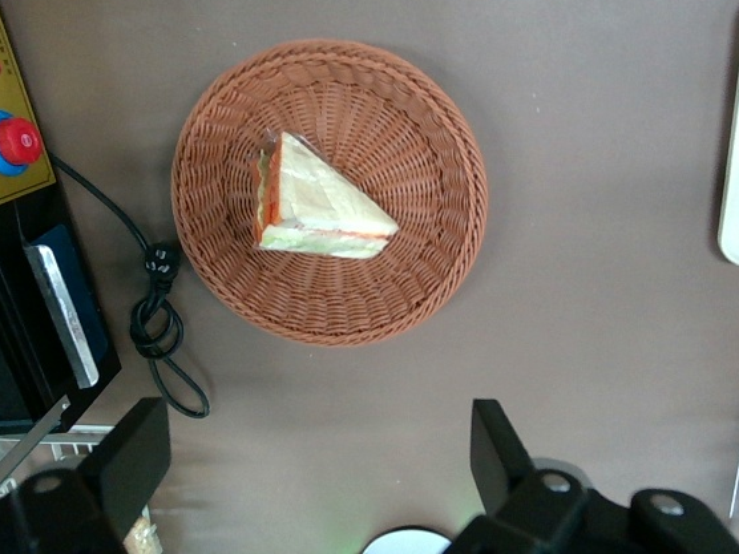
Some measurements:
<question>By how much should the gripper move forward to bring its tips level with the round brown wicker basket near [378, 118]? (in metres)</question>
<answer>0.34 metres along the approach axis.</answer>
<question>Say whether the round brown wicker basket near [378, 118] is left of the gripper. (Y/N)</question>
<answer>N</answer>
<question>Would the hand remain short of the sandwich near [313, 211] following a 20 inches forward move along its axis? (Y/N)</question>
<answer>N</answer>
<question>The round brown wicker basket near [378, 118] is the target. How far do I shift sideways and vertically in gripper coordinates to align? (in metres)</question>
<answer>Shift 0.03 metres right and 0.11 metres up.</answer>
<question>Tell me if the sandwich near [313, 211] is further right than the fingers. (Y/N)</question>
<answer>N</answer>
